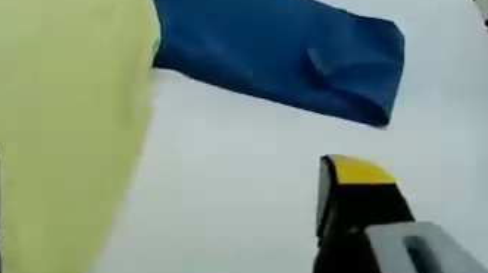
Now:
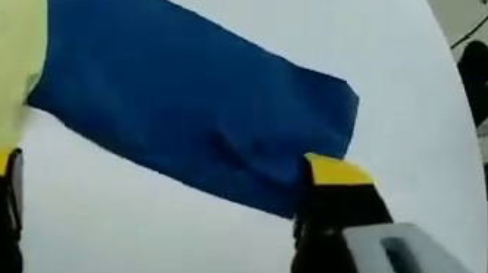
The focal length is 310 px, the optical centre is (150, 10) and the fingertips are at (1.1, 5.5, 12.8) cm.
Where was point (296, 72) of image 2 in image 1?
[355, 19]
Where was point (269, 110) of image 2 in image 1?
[341, 49]
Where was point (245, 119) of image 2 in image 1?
[325, 56]
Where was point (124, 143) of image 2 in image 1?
[241, 83]
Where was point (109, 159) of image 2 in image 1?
[231, 97]
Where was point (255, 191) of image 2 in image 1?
[341, 106]
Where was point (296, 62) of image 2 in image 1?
[354, 12]
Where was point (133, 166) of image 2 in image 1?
[251, 100]
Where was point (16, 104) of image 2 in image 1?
[145, 69]
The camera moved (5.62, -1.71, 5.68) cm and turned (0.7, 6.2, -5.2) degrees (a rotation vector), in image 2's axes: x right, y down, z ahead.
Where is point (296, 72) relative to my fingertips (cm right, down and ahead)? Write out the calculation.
Same point in image 1: (355, 19)
Lens distortion: large, but it has little effect on this depth
Without the rotation = (355, 19) rotated by (-0.7, -6.2, 5.2) degrees = (308, 38)
Shift in y = 38 - 72 = -34 px
Pixels from centre = 38 - 10 = 28 px
Depth = (focal length · move down - pixels from centre · move ahead) / shift = (310 · (-1.71) - 28 · 5.68) / (-34) = (-530.1 - 159.04) / (-34) = -689.14 / (-34) = 20.3 cm
Right of the camera ≈ 10.5 cm
Down from the camera ≈ 4.5 cm
From the fingertips = (right, down, depth) - fingertips = (10.5, 4.5, 20.3) - (1.1, 5.5, 12.8) = (9.4, -1.0, 7.5) cm
Is that point where the fingertips would close? no
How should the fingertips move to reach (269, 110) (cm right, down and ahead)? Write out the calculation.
Same point in image 1: (341, 49)
Lens distortion: large, but it has little effect on this depth
Without the rotation = (341, 49) rotated by (-0.7, -6.2, 5.2) degrees = (294, 65)
Shift in y = 65 - 110 = -45 px
Pixels from centre = 65 - 10 = 55 px
Depth = (focal length · move down - pixels from centre · move ahead) / shift = (310 · (-1.71) - 55 · 5.68) / (-45) = (-530.1 - 312.4) / (-45) = -842.5 / (-45) = 18.7 cm
Right of the camera ≈ 7.9 cm
Down from the camera ≈ 6.6 cm
From the fingertips = (right, down, depth) - fingertips = (7.9, 6.6, 18.7) - (1.1, 5.5, 12.8) = (6.8, 1.1, 5.9) cm
Is that point where the fingertips would close? no
